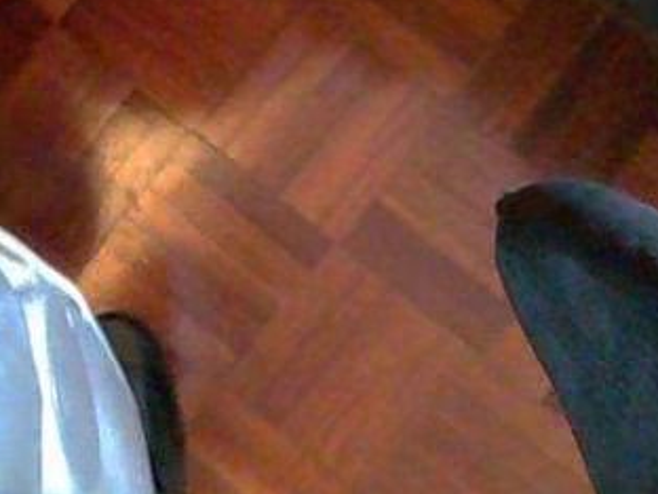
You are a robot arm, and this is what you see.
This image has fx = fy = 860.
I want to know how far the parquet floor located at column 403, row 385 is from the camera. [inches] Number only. 23.3
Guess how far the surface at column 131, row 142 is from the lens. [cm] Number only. 56.9
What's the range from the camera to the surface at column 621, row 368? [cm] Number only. 8.4
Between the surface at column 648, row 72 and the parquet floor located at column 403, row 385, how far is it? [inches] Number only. 10.7
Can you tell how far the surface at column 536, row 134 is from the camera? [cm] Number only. 59.7
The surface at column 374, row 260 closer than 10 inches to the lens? No.
